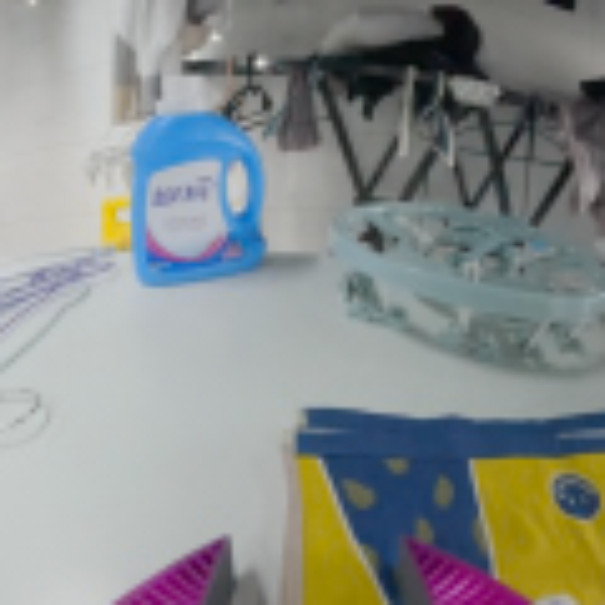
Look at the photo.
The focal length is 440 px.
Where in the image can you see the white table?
[108, 451]
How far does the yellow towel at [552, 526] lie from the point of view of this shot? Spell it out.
Nineteen centimetres
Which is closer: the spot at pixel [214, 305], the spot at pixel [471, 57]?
The spot at pixel [214, 305]
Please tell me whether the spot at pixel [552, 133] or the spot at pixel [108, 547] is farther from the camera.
The spot at pixel [552, 133]
